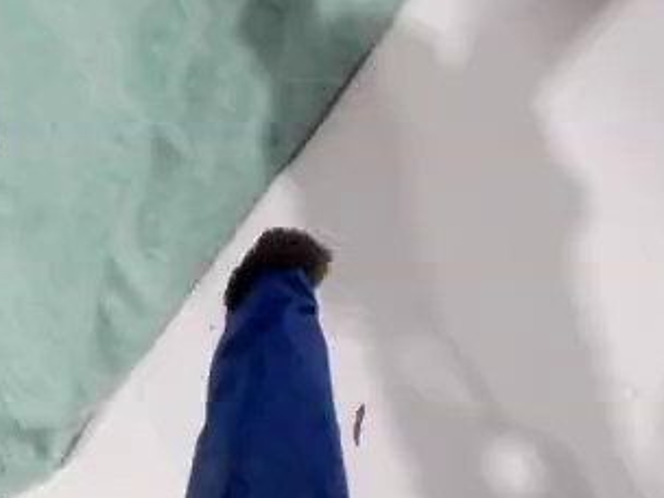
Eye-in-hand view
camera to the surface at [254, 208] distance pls 29.8 cm
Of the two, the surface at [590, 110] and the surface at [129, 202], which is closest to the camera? the surface at [590, 110]
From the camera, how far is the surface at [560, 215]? 26.4 cm
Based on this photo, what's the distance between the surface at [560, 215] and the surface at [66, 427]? 16.8 cm
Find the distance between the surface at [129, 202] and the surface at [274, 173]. 4.9 cm
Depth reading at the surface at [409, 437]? 28.8 cm
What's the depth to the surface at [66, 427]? 33.3 cm
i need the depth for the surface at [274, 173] 29.3 cm
